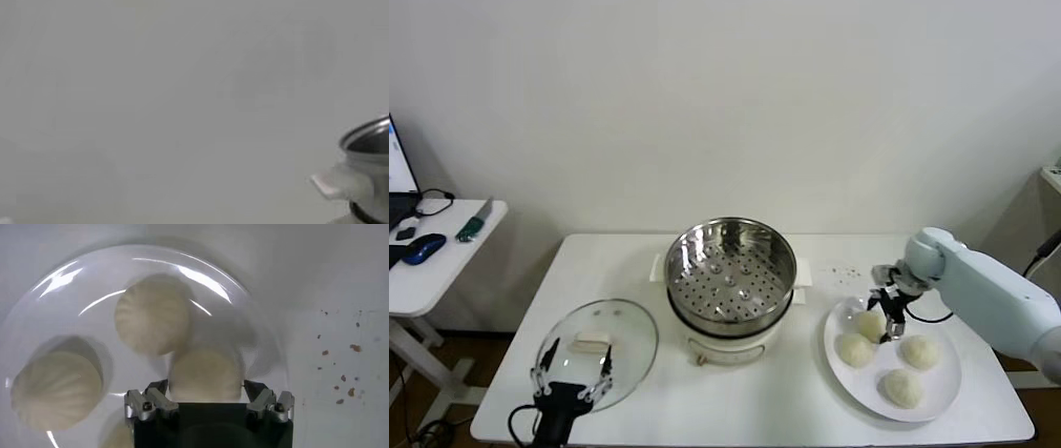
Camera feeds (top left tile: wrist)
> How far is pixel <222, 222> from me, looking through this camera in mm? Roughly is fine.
Estimated at 716 mm.
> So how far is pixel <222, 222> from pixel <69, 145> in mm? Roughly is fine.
They're about 303 mm apart.
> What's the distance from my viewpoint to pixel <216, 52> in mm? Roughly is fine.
The camera is 705 mm from pixel <216, 52>.
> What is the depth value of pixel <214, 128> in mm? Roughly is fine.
The camera is 710 mm from pixel <214, 128>.
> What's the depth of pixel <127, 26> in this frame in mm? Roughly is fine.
That's 716 mm.
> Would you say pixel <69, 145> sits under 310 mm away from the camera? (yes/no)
no
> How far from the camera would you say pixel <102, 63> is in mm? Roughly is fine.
I'd say 721 mm.
